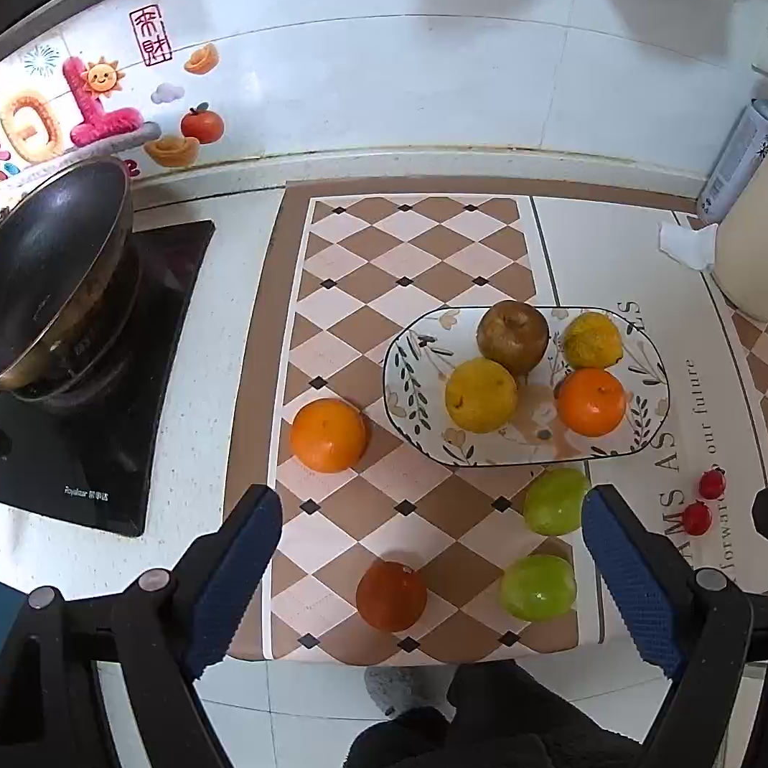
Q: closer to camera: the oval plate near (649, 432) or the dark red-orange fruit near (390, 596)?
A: It looks like the dark red-orange fruit is nearer.
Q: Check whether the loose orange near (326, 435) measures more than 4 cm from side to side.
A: yes
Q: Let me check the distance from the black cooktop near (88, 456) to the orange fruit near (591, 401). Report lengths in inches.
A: It's about 20.2 in.
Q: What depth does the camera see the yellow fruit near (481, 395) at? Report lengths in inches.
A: Looks like 13.7 in.
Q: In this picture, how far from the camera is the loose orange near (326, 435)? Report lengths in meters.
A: It's about 0.348 m away.
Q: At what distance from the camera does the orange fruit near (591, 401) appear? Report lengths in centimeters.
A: About 35.8 cm from the camera.
